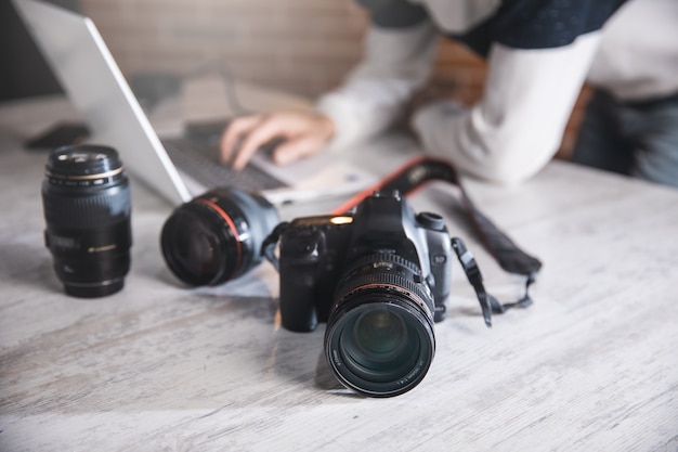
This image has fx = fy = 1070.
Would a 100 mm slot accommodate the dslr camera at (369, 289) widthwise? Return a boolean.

False

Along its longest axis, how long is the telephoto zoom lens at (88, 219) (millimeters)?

136

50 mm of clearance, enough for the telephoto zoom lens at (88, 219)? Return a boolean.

False

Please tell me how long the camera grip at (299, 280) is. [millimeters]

87

